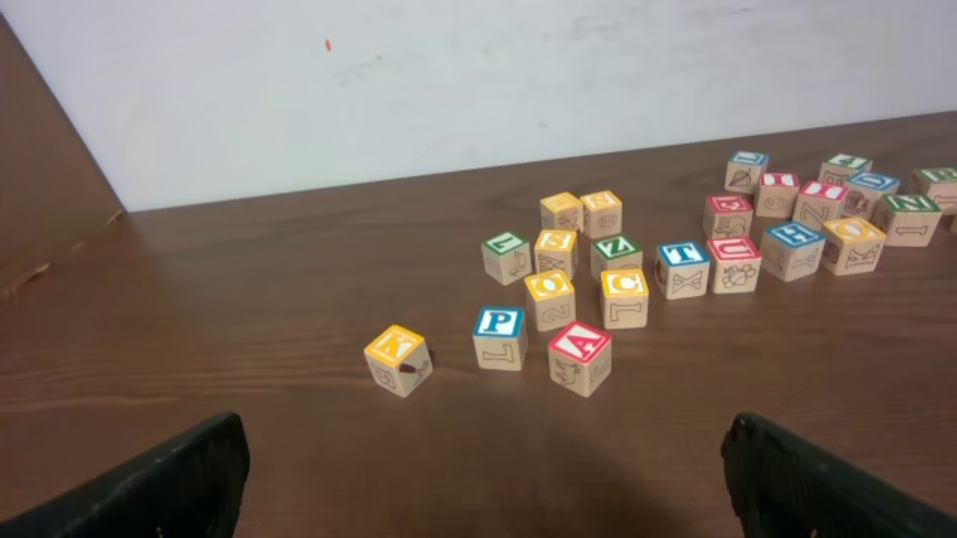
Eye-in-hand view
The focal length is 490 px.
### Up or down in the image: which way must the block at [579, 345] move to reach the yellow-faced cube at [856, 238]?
Up

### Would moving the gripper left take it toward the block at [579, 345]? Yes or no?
No

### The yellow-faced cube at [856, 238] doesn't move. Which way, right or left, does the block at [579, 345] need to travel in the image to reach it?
Right

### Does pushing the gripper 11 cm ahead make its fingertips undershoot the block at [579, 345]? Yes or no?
Yes

